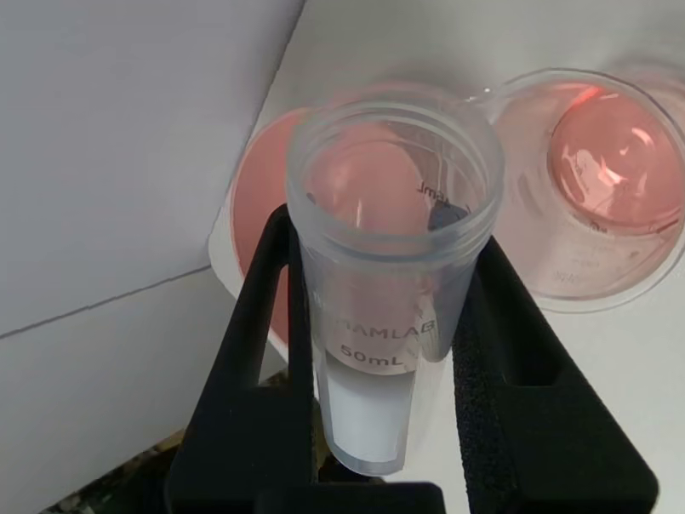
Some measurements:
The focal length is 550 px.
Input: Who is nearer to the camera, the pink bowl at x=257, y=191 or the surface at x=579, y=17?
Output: The surface at x=579, y=17.
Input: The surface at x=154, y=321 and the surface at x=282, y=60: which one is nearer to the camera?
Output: The surface at x=282, y=60.
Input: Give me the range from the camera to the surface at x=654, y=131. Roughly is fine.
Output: 25 centimeters.
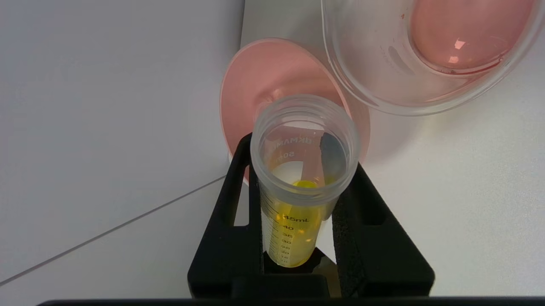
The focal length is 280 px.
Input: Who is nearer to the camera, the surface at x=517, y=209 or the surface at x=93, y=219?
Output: The surface at x=517, y=209.
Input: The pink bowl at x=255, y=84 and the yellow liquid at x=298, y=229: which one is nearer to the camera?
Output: The yellow liquid.
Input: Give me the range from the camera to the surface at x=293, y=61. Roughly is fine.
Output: 25 centimeters.
